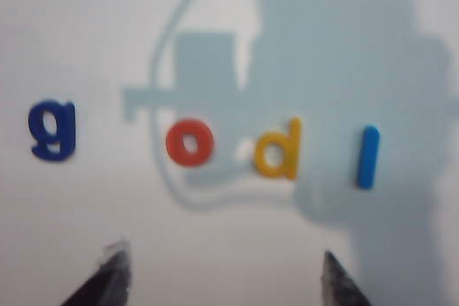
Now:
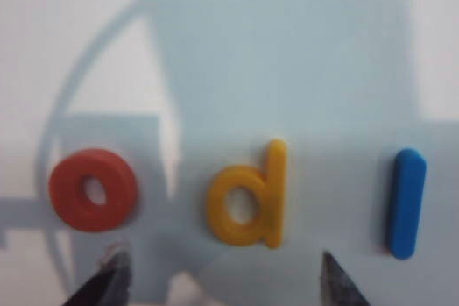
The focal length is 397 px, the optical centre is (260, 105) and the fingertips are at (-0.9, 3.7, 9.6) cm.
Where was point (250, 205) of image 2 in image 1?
[279, 154]
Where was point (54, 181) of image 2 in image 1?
[169, 135]
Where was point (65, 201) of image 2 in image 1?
[173, 147]
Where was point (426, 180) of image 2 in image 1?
[380, 144]
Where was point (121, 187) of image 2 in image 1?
[206, 141]
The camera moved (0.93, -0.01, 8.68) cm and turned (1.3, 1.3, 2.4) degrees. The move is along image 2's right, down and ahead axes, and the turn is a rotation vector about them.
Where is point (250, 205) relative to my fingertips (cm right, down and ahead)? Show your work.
In image 1: (279, 154)
Lens distortion: small
With the camera's turn undone = (279, 154) rotated by (-1.3, -1.3, -2.4) degrees = (272, 162)
Parallax in y = 162 - 205 = -43 px
Pixels from centre = 162 - 105 = 57 px
Depth = (focal length * move down - pixels from centre * move ahead) / parallax = (397 * (-0.01) - 57 * 8.68) / (-43) = (-3.97 - 494.76) / (-43) = -498.73 / (-43) = 11.6 cm
Right of the camera = (x - centre x) * depth / focal length = (250 - 260) * 11.6 / 397 = -0.3 cm
Down from the camera = (y - centre y) * depth / focal length = (205 - 105) * 11.6 / 397 = 2.9 cm
From the fingertips = (right, down, depth) - fingertips = (-0.3, 2.9, 11.6) - (-0.9, 3.7, 9.6) = (0.6, -0.8, 2.0) cm
Is that point where the fingertips would close? no
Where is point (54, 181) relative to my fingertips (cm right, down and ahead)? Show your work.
In image 1: (169, 135)
Lens distortion: small
With the camera's turn undone = (169, 135) rotated by (-1.3, -1.3, -2.4) degrees = (161, 148)
Parallax in x = 161 - 54 = 107 px
Pixels from centre = 161 - 260 = -99 px
Depth = (focal length * move right - pixels from centre * move ahead) / parallax = (397 * 0.93 - (-99) * 8.68) / 107 = (369.21 - (-859.32)) / 107 = 1228.53 / 107 = 11.5 cm
Right of the camera = (x - centre x) * depth / focal length = (54 - 260) * 11.5 / 397 = -6.0 cm
Down from the camera = (y - centre y) * depth / focal length = (181 - 105) * 11.5 / 397 = 2.2 cm
From the fingertips = (right, down, depth) - fingertips = (-6.0, 2.2, 11.5) - (-0.9, 3.7, 9.6) = (-5.1, -1.5, 1.9) cm
Is that point where the fingertips would close? no
